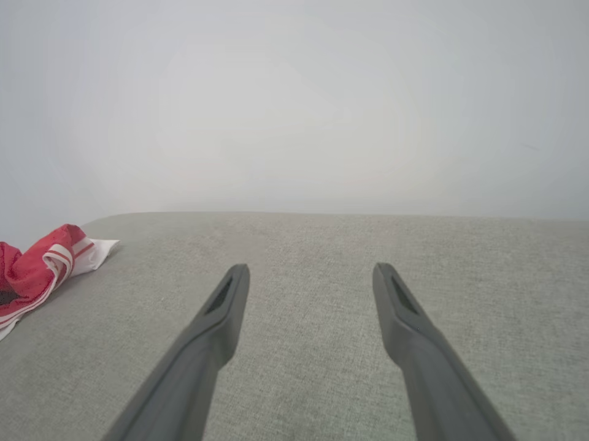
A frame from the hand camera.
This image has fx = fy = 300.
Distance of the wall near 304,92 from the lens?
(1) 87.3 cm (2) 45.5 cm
2
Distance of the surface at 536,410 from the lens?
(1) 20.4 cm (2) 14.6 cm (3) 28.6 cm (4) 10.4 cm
2
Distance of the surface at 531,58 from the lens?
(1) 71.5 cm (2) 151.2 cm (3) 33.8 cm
3
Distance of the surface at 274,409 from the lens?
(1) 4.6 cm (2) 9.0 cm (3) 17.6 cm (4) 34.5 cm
3
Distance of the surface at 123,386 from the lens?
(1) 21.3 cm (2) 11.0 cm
1
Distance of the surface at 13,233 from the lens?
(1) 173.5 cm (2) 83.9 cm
2
